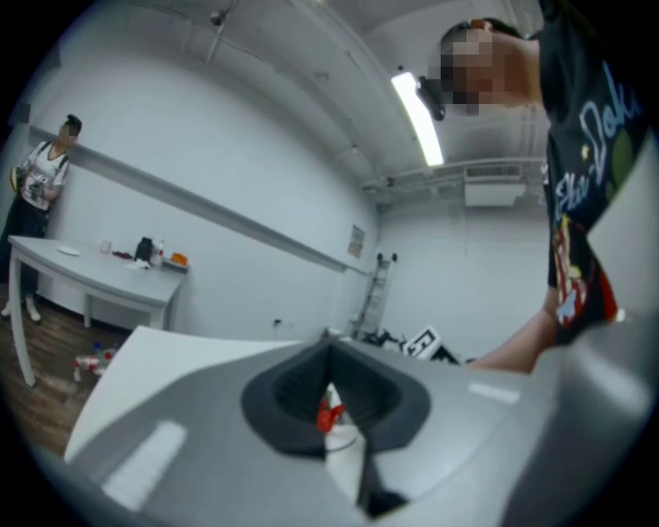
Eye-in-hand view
Q1. How far is point (414,224) from point (420,208), in m? Round it. Digits only.
A1. 0.4

Q2. What's the camera depth reading for point (263,260), in m? Round it. Digits only.
A2. 1.8

Q3. Is the gap between the camera and point (420,208) smaller than 1.3 m? Yes or no?
A3. no

Q4. Does point (432,155) lie farther from the camera than point (414,224)? Yes or no?
A4. no

Q5. What's the distance to point (310,259) from the camera position, in m? Round it. Digits only.
A5. 2.3

Q6. Depth of point (404,251) from the viewer, in m? Round it. Digits only.
A6. 3.0

